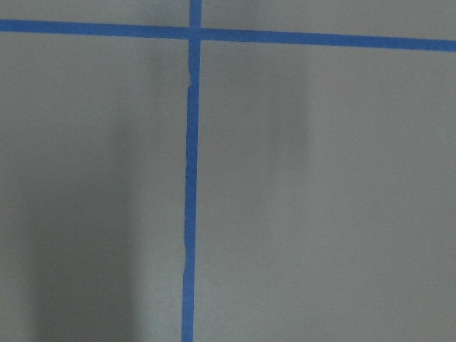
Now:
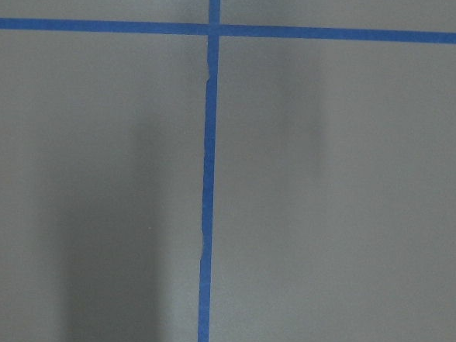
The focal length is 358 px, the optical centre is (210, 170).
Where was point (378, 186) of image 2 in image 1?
[362, 195]
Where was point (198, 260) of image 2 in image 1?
[181, 275]
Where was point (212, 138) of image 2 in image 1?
[194, 147]
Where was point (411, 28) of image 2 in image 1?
[396, 34]
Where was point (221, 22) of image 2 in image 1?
[202, 25]
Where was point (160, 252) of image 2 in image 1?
[140, 267]
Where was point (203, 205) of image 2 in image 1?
[185, 218]
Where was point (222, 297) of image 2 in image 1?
[205, 311]
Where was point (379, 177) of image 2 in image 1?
[364, 186]
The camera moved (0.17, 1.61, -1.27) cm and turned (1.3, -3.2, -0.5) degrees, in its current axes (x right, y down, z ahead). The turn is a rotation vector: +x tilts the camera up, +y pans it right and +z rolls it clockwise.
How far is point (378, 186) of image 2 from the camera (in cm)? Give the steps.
Same point in image 1: (362, 195)
Lens distortion: small
Corrected for the turn = (362, 195) rotated by (-1.3, 3.2, 0.5) degrees = (386, 205)
Shift in y = 205 - 186 = 19 px
Pixels from centre = 205 - 170 = 35 px
Depth = (focal length · move down - pixels from centre · move ahead) / shift = (358 · 1.61 - 35 · (-1.27)) / 19 = (576.38 - (-44.45)) / 19 = 620.83 / 19 = 32.7 cm
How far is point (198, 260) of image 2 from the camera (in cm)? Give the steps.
Same point in image 1: (181, 275)
Lens distortion: small
Corrected for the turn = (181, 275) rotated by (-1.3, 3.2, 0.5) degrees = (200, 283)
Shift in y = 283 - 260 = 23 px
Pixels from centre = 283 - 170 = 113 px
Depth = (focal length · move down - pixels from centre · move ahead) / shift = (358 · 1.61 - 113 · (-1.27)) / 23 = (576.38 - (-143.51)) / 23 = 719.89 / 23 = 31.3 cm
